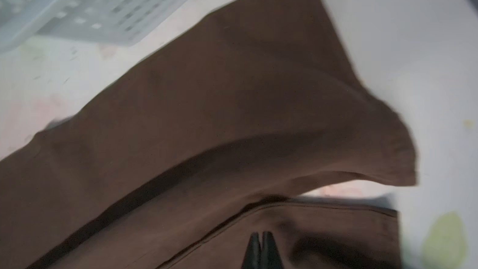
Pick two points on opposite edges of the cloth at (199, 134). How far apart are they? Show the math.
True size ≈ 38.6 cm
Opposite edges: (36, 135), (408, 133)
Size in the image = √((408 − 36)² + (135 − 133)²) = 372 px
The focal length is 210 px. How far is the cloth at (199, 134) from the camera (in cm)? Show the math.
Depth = focal length × true size / size in the image = 210 × 38.6 / 372 = 21.8 cm
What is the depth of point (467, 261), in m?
0.167
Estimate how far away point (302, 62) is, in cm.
19.1
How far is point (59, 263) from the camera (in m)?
0.209
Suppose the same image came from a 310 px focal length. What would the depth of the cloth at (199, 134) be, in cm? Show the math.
Depth = focal length × true size / size in the image = 310 × 38.6 / 372 = 32.2 cm
